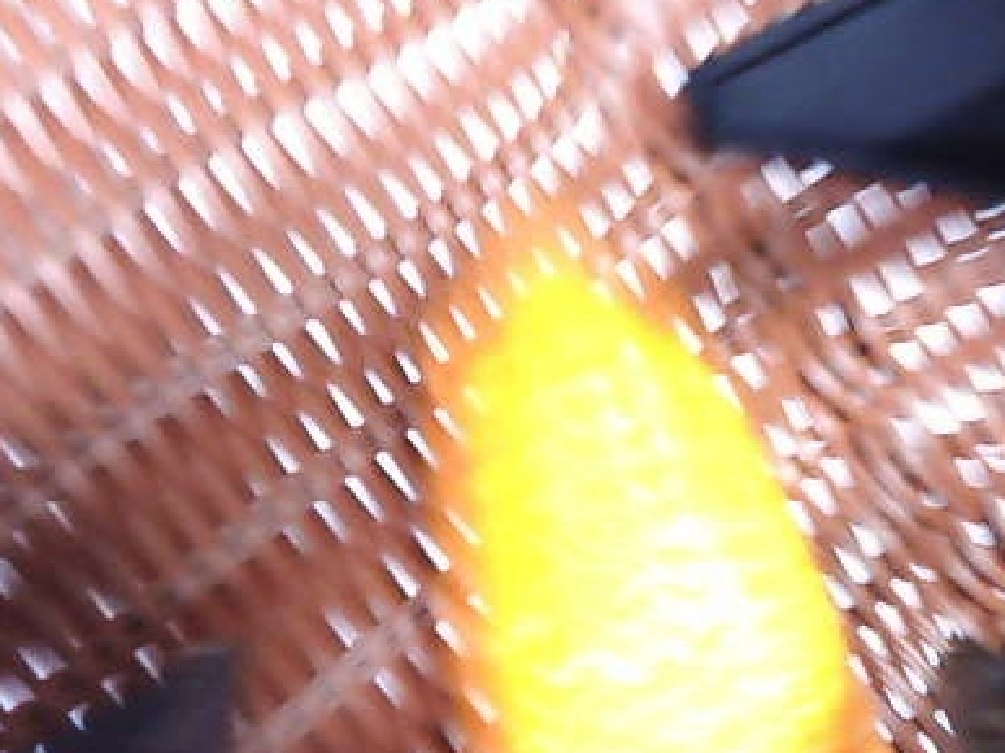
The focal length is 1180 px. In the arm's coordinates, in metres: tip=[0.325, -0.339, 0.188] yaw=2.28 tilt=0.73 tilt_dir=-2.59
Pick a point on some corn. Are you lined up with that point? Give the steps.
Corn: pixel (679, 702)
Going straight down, the gripper lands at: (593, 678)
Offset right in the image ≈ 0.003 m
Offset up in the image ≈ -0.008 m
Image right, in the arm's axes = (cos(yaw), sin(yaw)) = (cos(2.28), sin(2.28)) = (-0.651, 0.759)
Image up, in the arm's axes = (-sin(yaw), cos(yaw)) = (-0.759, -0.651)
Move = offset right × image right + offset up × image up = 0.003 × (-0.651, 0.759) + (-0.008) × (-0.759, -0.651) = (0.004, 0.007) m
Goal = tip + move = (0.325, -0.339) + (0.004, 0.007) = (0.329, -0.332) m
Length of the move = √(0.004² + 0.007²) = 0.008 m
Lined up (within 0.02 m)? 0.008 < 0.02, so yes
